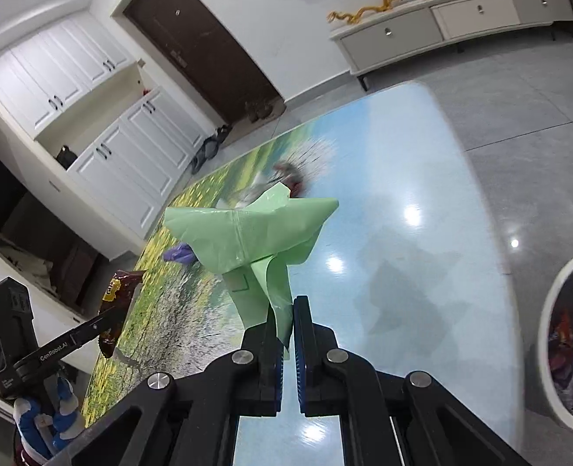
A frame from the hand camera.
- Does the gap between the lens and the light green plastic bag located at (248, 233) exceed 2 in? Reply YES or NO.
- YES.
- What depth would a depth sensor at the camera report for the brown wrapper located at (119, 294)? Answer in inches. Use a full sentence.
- From where the picture was taken, the brown wrapper located at (119, 294) is about 9.8 in away.
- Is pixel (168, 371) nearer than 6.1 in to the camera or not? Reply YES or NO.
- NO.
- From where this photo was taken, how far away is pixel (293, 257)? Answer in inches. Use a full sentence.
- From the viewpoint of this photo, pixel (293, 257) is 4.9 in away.
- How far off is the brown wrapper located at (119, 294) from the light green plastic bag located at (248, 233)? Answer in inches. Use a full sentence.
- The distance of the light green plastic bag located at (248, 233) from the brown wrapper located at (119, 294) is about 8.9 in.
